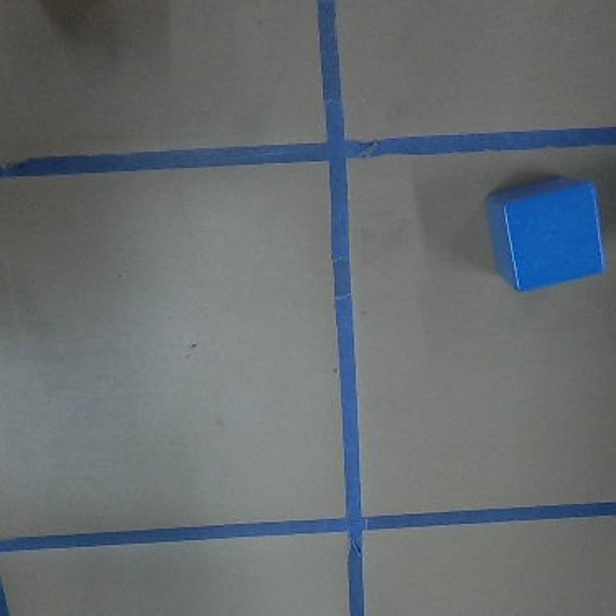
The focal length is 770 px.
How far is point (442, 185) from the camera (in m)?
0.443
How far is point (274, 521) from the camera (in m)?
0.511
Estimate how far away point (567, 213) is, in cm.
40.2
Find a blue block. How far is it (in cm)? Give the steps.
Location: (544, 221)
Edges: (538, 184), (554, 281)
Span in the image = sqrt((554 - 538)^2 + (281 - 184)^2) = 98 px
Real span: about 5.3 cm
Depth = focal length * real span / span in the image = 770 * 5.3 / 98 = 41.6 cm
